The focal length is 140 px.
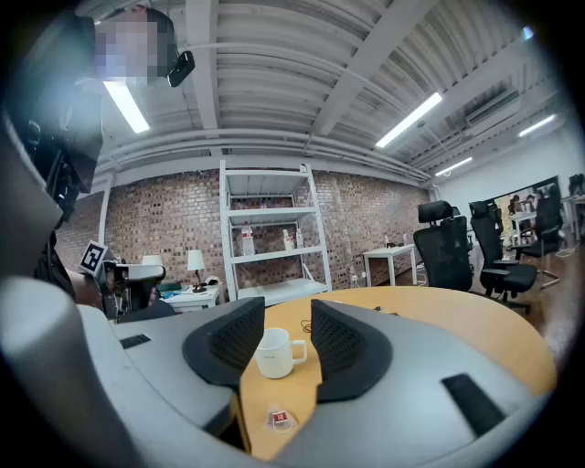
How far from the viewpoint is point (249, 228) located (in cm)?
124.0

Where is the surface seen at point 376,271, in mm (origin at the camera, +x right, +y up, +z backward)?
(1509, -690, -2224)

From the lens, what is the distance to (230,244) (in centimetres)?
155.0

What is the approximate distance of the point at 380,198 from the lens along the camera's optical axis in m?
2.570

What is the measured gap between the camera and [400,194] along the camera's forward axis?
2845mm

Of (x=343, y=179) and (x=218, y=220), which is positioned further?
(x=343, y=179)

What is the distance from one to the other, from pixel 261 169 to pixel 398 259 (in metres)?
3.128

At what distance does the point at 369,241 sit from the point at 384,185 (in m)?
1.474

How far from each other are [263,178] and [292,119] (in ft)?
3.837

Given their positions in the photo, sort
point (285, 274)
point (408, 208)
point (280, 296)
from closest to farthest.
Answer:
point (280, 296)
point (285, 274)
point (408, 208)

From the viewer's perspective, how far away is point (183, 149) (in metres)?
1.388

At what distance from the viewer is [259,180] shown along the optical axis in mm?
1402

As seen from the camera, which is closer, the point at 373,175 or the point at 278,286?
the point at 278,286

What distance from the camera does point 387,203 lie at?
102.81 inches

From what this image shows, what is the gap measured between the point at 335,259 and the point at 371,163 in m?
2.041

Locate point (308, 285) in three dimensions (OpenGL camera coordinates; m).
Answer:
(0.174, -0.559, -1.426)

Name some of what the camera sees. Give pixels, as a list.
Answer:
- cup (277,354)

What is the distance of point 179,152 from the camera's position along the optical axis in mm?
1539
